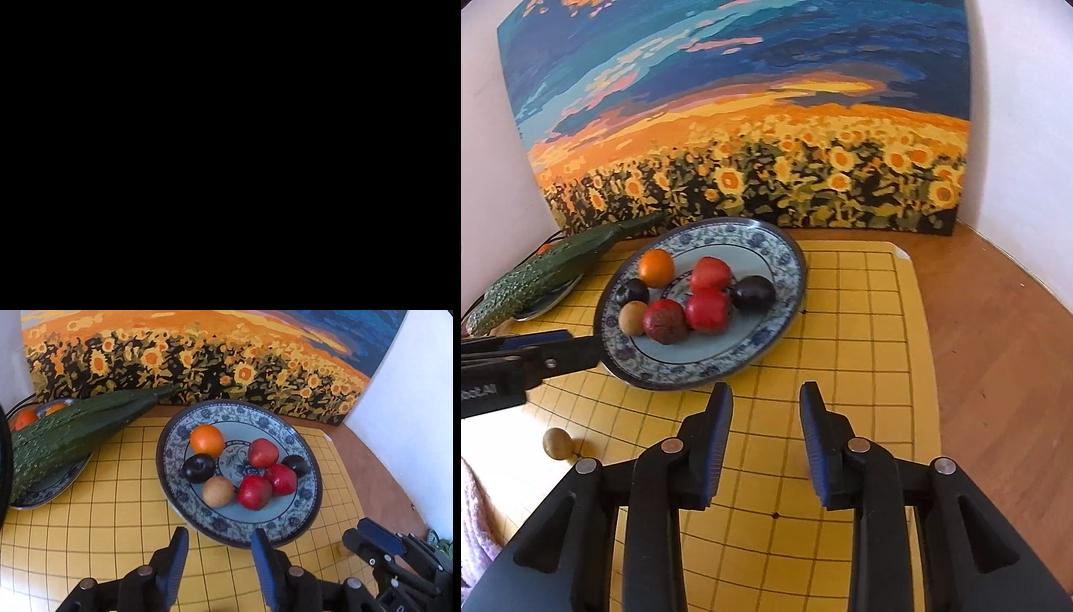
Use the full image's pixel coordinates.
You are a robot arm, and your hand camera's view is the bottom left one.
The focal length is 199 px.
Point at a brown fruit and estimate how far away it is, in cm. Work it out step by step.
Position in the image: (217, 492)
Edges: (205, 504), (229, 480)
Size in pixels = √((229 − 205)² + (504 − 480)²) = 34 px
Real size ≈ 2.7 cm
Distance = focal length × real size / size in pixels = 199 × 2.7 / 34 = 15.8 cm
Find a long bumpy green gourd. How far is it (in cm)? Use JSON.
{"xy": [65, 442], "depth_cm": 12.3}
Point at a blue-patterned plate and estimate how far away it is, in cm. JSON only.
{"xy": [305, 520], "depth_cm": 17.6}
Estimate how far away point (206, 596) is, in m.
0.139
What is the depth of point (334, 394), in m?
0.254
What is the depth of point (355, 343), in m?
0.174
